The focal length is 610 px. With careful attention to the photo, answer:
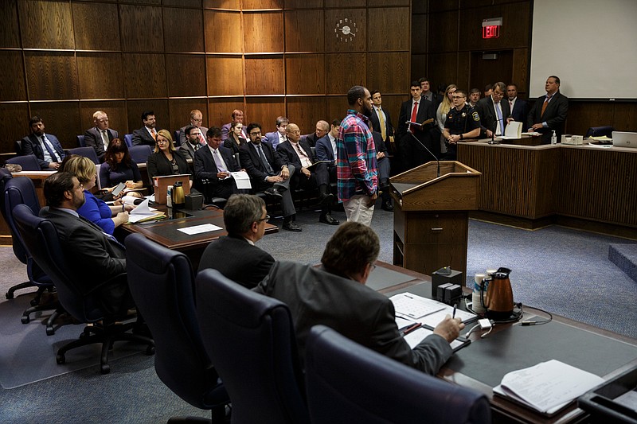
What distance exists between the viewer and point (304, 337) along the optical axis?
1.89m

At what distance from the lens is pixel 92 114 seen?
869 centimetres

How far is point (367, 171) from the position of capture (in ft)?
15.3

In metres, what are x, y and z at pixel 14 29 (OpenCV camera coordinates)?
(-3.97, -2.39, 7.98)

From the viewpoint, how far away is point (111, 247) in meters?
3.63

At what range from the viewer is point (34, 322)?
4441 millimetres

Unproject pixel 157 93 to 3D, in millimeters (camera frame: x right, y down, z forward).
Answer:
(-2408, -1772, 9109)

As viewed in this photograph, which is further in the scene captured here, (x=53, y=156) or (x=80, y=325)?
(x=53, y=156)

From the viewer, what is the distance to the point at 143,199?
495 cm

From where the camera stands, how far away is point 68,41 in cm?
833

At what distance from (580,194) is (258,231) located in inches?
195

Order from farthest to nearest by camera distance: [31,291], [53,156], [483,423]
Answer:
[53,156]
[31,291]
[483,423]

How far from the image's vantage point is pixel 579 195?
6648 millimetres

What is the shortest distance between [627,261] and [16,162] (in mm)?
6361

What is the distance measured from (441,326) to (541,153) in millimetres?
4926

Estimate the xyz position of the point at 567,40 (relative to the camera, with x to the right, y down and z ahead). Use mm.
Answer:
(3786, -2617, 9281)

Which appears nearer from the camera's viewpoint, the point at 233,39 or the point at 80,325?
the point at 80,325

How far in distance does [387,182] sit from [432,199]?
129 inches

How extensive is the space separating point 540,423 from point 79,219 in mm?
2830

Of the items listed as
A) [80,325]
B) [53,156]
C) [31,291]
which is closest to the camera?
[80,325]

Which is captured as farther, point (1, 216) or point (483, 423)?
point (1, 216)

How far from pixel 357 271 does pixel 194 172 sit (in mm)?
5098

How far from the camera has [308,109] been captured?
9758 mm
